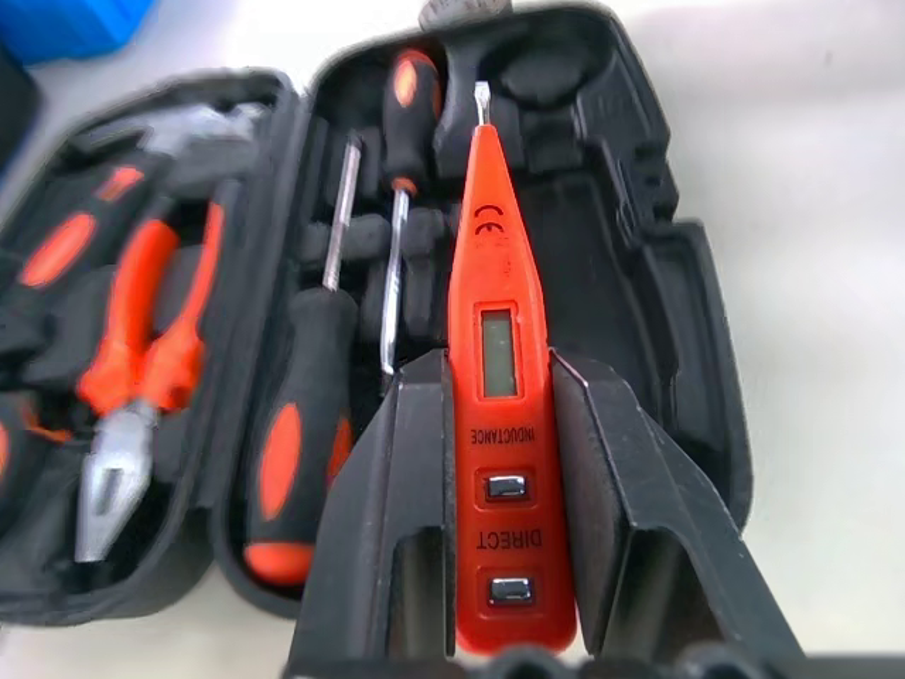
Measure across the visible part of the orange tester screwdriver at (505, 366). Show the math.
Physical span: about 1.5 cm
Opposite edges: (452, 368), (548, 365)
Span in the image = sqrt((548 - 452)^2 + (368 - 365)^2) = 96 px
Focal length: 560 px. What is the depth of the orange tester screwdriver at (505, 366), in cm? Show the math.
Distance from the camera = focal length * physical span / span in the image = 560 * 1.5 / 96 = 8.8 cm
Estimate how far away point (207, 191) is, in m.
0.239
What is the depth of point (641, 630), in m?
0.063
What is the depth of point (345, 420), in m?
0.165
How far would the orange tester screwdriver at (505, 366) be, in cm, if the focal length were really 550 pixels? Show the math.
Distance from the camera = focal length * physical span / span in the image = 550 * 1.5 / 96 = 8.6 cm
